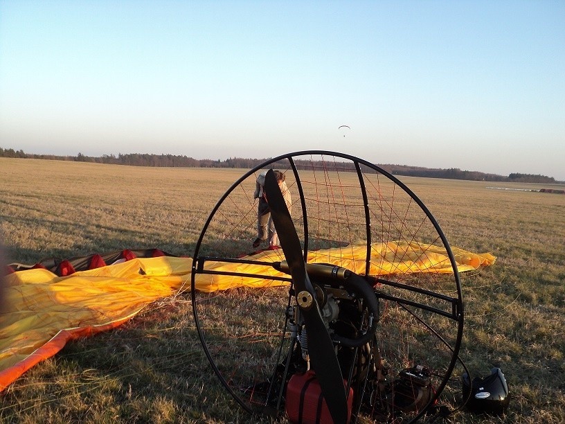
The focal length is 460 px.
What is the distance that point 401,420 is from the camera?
3.46 metres

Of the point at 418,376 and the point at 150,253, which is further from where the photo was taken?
the point at 150,253

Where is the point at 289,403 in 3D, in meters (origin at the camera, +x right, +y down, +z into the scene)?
(0.05, 1.32, 3.16)

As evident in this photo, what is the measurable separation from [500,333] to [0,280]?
533cm

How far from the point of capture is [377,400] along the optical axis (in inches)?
136

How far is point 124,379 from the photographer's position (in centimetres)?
396

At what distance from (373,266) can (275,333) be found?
112 inches

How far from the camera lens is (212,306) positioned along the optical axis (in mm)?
5895

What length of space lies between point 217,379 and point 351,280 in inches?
72.1

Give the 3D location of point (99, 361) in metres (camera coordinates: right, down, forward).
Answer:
(-1.70, 1.39, 4.26)

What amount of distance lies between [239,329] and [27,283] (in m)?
2.74

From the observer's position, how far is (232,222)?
545 inches

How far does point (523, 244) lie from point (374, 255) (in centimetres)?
599

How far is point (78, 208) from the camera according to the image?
617 inches

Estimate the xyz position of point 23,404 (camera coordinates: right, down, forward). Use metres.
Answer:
(-1.97, 1.47, 3.49)

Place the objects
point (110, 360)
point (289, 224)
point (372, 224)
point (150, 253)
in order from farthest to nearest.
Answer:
point (372, 224), point (150, 253), point (110, 360), point (289, 224)

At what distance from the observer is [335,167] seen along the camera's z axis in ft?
11.1

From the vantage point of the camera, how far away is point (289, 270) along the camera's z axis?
3.09 m

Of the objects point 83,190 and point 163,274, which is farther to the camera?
point 83,190

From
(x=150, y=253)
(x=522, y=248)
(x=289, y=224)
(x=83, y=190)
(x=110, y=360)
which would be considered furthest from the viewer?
(x=83, y=190)

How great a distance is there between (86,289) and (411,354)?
3869 millimetres

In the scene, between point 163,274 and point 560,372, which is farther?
point 163,274

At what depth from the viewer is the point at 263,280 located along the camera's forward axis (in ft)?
22.2
